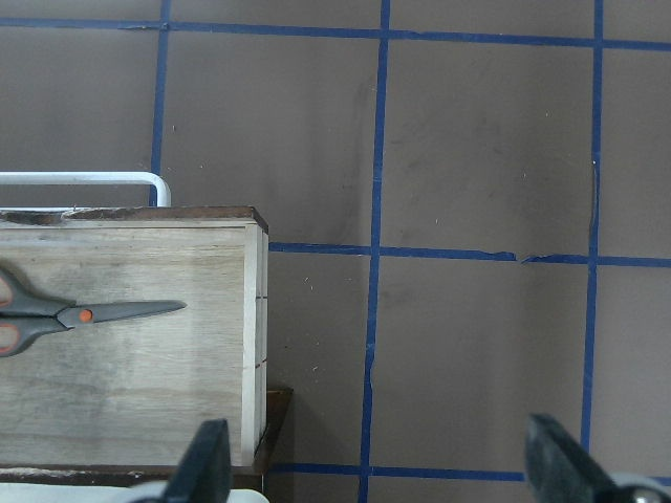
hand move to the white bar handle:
Left 28 cm, up 9 cm, forward 25 cm
